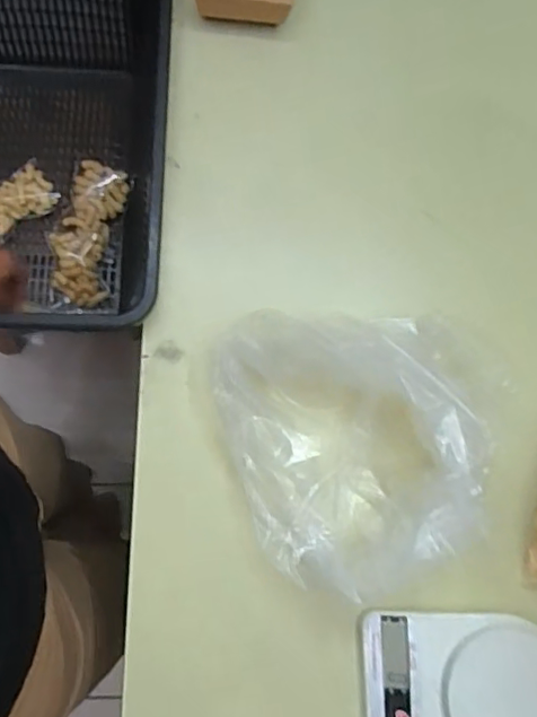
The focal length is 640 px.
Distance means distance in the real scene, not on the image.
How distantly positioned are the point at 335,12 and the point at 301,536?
599mm

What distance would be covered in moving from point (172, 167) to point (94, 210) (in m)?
0.283

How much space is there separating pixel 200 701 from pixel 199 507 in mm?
173

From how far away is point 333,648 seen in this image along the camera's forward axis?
62.1 cm

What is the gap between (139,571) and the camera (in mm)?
624

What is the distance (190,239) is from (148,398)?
0.612 ft

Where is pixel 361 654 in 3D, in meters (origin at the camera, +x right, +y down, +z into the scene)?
(0.076, 0.265, 0.617)

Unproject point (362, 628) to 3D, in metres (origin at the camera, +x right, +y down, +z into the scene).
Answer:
(0.077, 0.244, 0.621)

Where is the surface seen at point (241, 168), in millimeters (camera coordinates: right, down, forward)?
(-38, -222, 729)

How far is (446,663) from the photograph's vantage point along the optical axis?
61.1 cm

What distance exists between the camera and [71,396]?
53.17 inches

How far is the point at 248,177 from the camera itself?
2.405ft

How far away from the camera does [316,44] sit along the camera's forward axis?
2.478 ft

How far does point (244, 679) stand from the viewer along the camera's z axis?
0.618m

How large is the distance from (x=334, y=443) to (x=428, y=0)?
54.0cm

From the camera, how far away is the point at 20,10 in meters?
0.887

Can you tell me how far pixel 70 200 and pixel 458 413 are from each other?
0.653 meters

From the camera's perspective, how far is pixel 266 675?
2.029 feet
